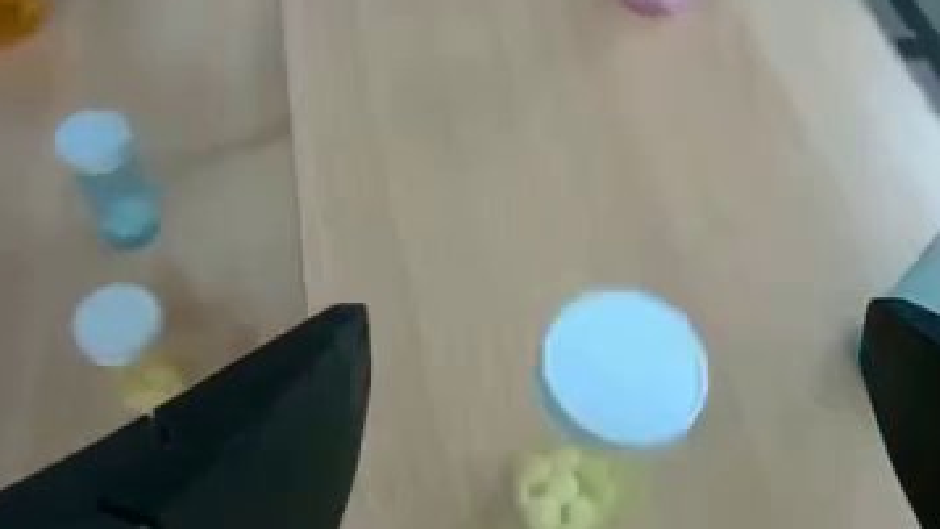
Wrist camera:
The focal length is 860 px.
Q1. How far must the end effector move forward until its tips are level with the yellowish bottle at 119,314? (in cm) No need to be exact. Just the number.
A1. 15

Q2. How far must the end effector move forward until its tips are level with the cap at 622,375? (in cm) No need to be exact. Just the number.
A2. 2

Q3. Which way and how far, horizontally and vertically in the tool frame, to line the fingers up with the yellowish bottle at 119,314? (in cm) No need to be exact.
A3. left: 15, then down: 8

